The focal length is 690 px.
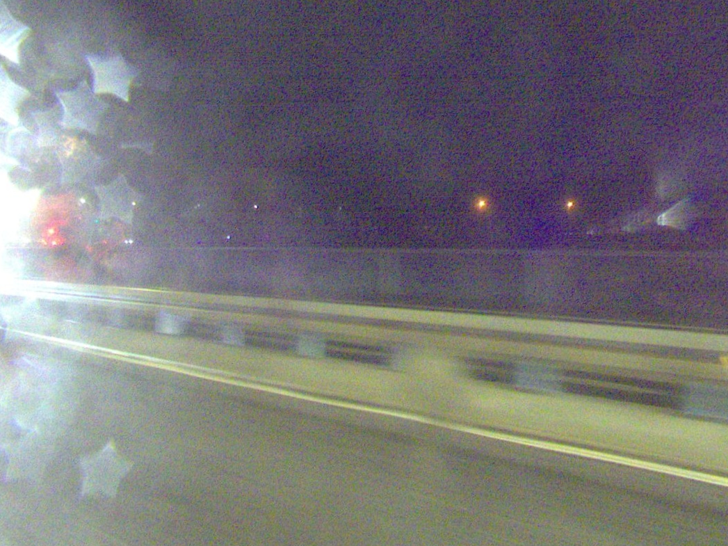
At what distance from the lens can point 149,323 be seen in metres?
10.5

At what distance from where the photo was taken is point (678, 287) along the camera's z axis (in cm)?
793

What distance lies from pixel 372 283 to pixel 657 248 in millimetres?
4084

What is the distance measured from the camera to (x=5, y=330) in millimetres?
11087

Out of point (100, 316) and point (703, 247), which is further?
point (100, 316)

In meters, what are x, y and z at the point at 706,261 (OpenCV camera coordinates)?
(3.66, -0.13, 7.76)

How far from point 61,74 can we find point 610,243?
6.99 m

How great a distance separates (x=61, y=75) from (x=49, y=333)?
8894 millimetres

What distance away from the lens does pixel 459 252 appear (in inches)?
375

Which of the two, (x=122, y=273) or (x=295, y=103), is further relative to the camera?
(x=122, y=273)

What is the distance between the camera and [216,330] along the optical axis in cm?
953

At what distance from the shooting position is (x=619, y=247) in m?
8.12

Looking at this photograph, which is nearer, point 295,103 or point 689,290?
point 295,103

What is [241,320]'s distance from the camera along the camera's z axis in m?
8.01

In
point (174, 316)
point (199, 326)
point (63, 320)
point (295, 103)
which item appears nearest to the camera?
point (295, 103)

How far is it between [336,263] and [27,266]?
1256 centimetres

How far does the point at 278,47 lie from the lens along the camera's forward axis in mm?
2110

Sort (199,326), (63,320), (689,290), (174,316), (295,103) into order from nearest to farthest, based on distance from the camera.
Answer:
(295,103), (689,290), (174,316), (199,326), (63,320)

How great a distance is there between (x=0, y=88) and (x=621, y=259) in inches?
279

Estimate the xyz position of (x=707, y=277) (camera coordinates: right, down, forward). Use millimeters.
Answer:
(3683, 27, 7796)

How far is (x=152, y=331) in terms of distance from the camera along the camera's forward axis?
9882 mm

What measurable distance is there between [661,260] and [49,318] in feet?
31.4

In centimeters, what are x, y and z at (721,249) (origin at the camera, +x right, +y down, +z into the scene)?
(374, -26, 761)
